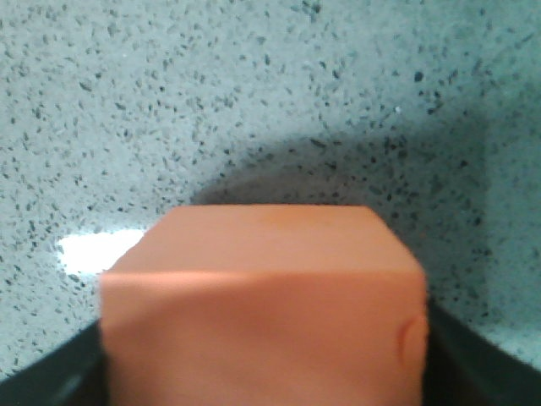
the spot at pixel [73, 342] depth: 8.1 cm
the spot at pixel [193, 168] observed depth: 14.1 cm
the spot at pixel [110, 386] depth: 7.0 cm
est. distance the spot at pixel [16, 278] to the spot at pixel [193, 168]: 8.0 cm
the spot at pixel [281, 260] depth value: 8.4 cm
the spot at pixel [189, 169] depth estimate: 14.1 cm
